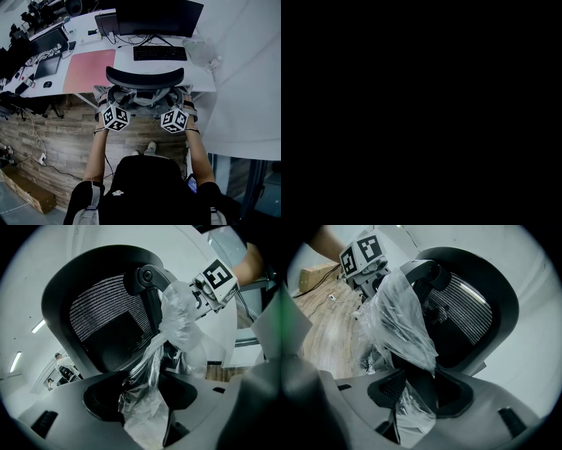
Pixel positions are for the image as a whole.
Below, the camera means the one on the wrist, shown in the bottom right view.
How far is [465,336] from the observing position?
0.572 metres

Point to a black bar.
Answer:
(425, 386)

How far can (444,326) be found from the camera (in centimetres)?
66.9
